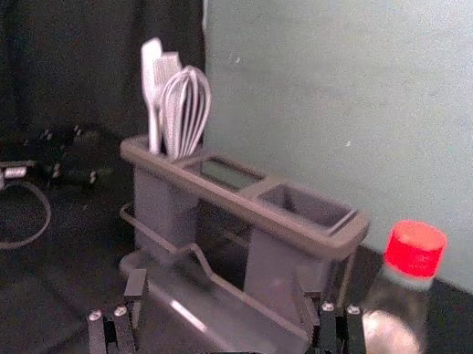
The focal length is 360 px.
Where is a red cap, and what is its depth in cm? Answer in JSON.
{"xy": [416, 245], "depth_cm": 21.2}
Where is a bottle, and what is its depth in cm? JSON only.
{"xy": [398, 296], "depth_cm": 22.7}
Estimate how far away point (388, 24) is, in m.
0.67
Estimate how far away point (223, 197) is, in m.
0.28
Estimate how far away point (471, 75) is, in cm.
60.5
